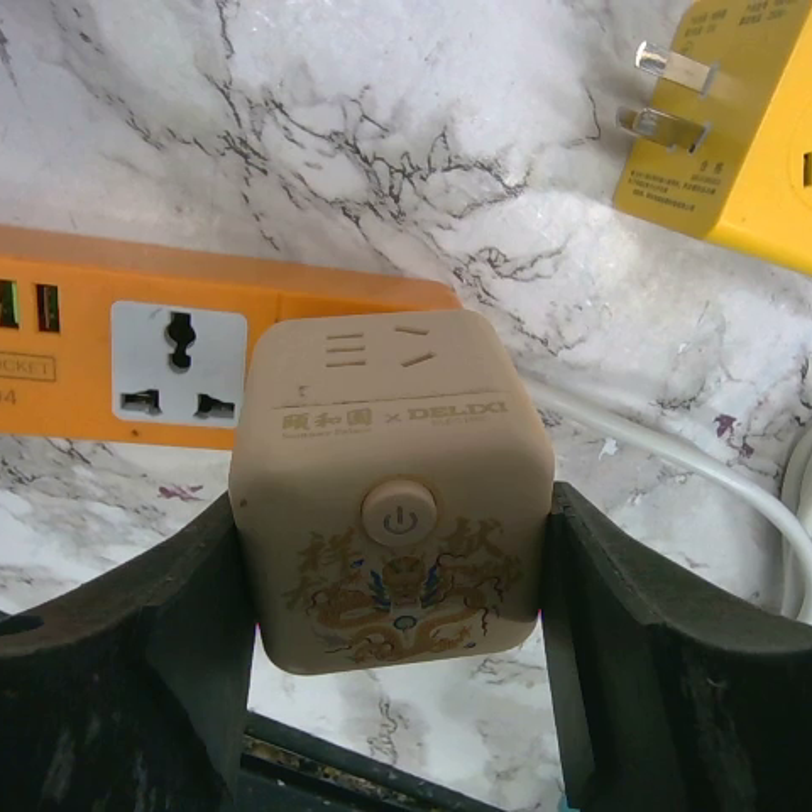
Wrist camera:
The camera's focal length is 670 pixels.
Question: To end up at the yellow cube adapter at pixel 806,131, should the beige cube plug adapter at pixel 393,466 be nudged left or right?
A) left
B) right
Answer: B) right

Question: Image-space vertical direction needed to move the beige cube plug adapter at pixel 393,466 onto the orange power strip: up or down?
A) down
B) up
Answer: B) up

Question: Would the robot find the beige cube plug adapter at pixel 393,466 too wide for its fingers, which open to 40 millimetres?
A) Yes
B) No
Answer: A) Yes

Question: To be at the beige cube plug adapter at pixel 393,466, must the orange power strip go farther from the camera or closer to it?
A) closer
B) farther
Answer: A) closer

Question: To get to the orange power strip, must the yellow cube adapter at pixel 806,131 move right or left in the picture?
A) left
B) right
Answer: A) left

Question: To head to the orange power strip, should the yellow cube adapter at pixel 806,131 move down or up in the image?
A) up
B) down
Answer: B) down

